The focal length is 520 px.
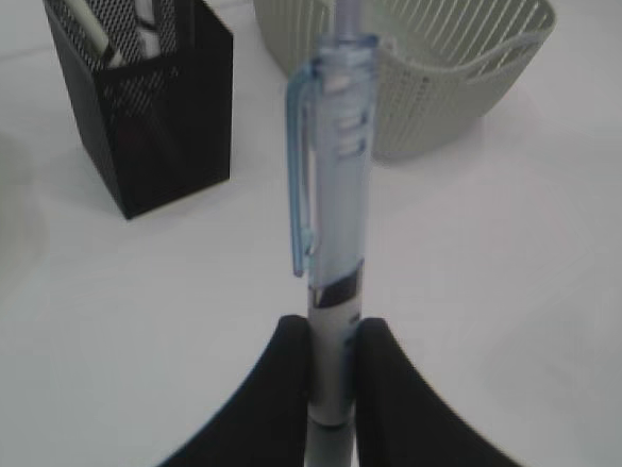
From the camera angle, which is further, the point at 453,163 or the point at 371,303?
the point at 453,163

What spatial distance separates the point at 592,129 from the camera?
0.43 metres

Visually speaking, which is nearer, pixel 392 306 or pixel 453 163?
pixel 392 306

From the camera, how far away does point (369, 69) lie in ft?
0.28

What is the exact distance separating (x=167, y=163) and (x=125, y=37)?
7.4cm

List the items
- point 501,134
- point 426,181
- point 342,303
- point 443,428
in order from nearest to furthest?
point 443,428 < point 342,303 < point 426,181 < point 501,134

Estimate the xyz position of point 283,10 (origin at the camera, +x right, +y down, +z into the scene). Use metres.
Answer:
(-0.019, -0.154, 0.359)

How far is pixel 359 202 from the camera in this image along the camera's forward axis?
0.09m

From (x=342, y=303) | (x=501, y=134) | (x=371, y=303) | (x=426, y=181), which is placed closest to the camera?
(x=342, y=303)

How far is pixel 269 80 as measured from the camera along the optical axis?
407 mm

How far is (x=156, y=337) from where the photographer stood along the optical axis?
0.28m

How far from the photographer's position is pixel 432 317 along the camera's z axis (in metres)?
0.31

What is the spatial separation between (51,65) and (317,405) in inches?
14.34

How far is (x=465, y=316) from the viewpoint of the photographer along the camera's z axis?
12.41 inches

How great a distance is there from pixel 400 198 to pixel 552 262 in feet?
0.36

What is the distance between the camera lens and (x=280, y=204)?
342mm

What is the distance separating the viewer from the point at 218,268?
311 millimetres

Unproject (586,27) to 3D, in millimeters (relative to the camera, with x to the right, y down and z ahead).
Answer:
(277, -207, 519)

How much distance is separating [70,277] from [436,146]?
254 millimetres

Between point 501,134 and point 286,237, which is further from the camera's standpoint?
point 501,134

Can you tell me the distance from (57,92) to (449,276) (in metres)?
0.29

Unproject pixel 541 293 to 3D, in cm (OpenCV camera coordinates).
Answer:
(14.7, 3.8, 33.3)

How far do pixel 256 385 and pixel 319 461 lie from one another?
46 millimetres
